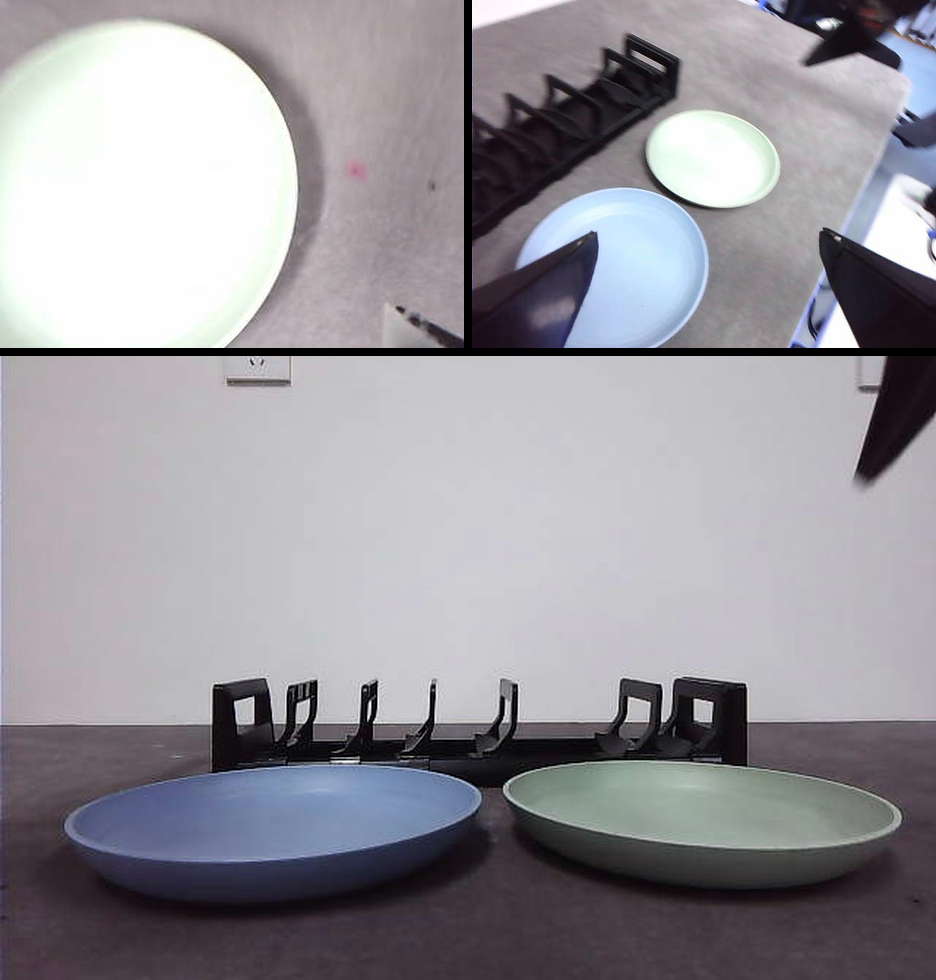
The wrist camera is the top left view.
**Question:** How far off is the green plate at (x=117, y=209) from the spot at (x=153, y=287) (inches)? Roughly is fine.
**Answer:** 2 in

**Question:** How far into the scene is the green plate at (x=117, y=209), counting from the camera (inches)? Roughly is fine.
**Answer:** 13 in

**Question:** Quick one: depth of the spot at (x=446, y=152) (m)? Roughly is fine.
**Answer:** 0.30 m

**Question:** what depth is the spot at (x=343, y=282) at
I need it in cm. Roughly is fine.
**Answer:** 29 cm

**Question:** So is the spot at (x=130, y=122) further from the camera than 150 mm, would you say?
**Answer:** yes

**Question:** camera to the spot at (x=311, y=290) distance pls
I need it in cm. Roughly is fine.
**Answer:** 29 cm

